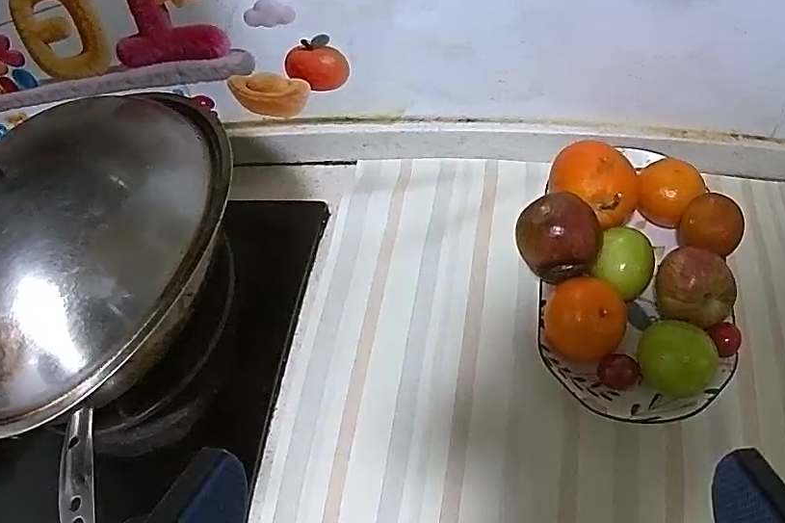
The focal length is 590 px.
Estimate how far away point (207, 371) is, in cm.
45.7
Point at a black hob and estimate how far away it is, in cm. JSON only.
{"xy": [9, 509], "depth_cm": 38.1}
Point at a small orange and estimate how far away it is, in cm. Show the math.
Location: (587, 313)
Edge pixels: (584, 276), (584, 361)
Size in the image = 361 - 276 = 85 px
Real size ≈ 6.1 cm
Depth = focal length · real size / size in the image = 590 · 6.1 / 85 = 42.3 cm
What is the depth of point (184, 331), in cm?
39.1
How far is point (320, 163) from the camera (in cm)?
59.4
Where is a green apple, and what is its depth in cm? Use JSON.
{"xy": [624, 261], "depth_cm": 44.9}
